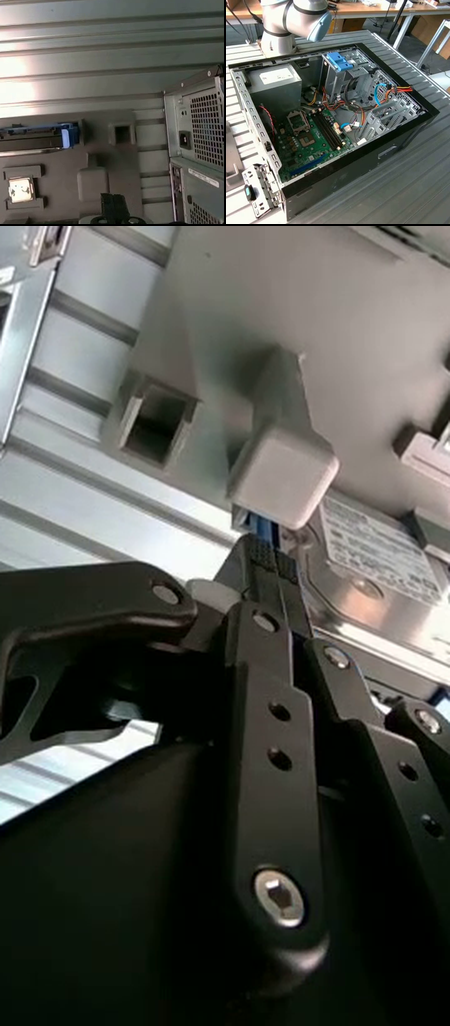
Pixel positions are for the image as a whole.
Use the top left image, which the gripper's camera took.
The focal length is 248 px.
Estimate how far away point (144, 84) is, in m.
0.377
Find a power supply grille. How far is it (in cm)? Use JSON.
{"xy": [208, 144], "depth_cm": 27.1}
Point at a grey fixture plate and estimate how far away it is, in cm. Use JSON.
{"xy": [102, 174], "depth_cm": 22.9}
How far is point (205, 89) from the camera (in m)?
0.268
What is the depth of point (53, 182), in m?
0.365
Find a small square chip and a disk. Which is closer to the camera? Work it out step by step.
Small square chip: pixel (20, 189), depth ≈ 35.2 cm
Disk: pixel (23, 139), depth ≈ 21.9 cm
Comparison: 21.9 < 35.2
Closer to the camera: disk
